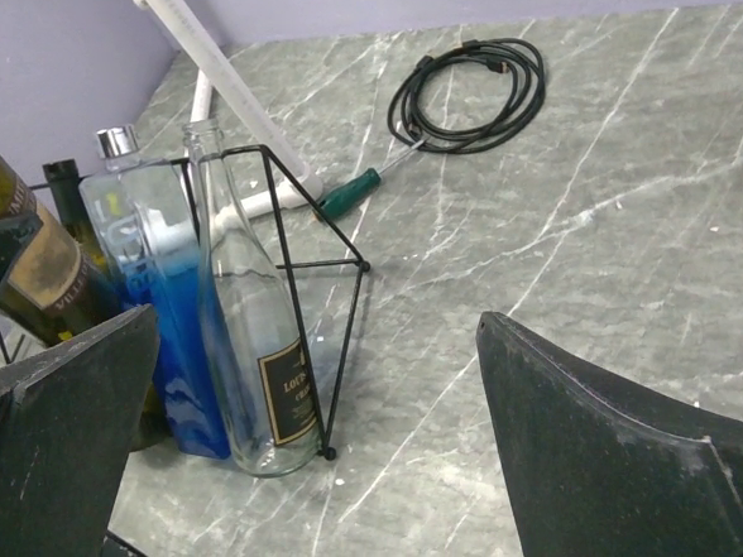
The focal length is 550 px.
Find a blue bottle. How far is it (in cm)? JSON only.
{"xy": [134, 196], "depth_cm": 45.2}
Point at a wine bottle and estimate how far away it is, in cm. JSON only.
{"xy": [257, 349], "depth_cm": 43.6}
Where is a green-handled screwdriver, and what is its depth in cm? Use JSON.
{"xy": [350, 193], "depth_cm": 62.5}
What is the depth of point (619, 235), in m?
0.489
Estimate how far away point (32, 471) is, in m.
0.089
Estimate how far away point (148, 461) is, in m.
0.587
